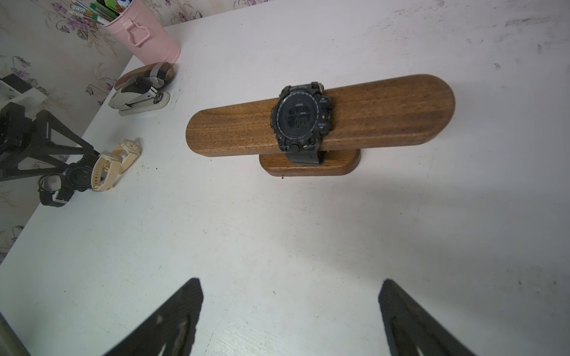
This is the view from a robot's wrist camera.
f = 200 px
| hand-cam up/down offset from the gripper axis to the black digital watch at 300,120 | 5 centimetres up |
| fingertips → the dark brown wooden stand at 385,114 | 14 centimetres |
| end effector lateral offset to the black digital watch at 300,120 | 1 centimetre right |
| the black digital watch at 300,120 distance along gripper axis | 11 centimetres |
